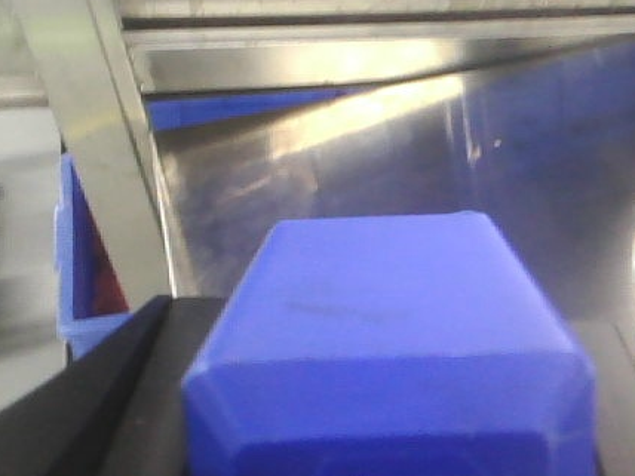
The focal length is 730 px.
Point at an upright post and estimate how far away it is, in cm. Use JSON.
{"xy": [61, 103], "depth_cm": 53.7}
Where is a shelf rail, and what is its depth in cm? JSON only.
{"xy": [410, 6], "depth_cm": 65.1}
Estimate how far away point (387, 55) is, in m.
0.630
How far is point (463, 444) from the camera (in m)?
0.071
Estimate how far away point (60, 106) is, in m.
0.538
